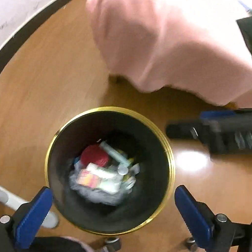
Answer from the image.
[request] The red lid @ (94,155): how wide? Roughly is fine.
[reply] around 3 inches
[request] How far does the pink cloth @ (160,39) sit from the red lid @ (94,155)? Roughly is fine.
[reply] around 14 inches
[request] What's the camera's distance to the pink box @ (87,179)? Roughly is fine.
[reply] around 16 inches
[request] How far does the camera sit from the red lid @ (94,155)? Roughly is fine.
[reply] around 17 inches
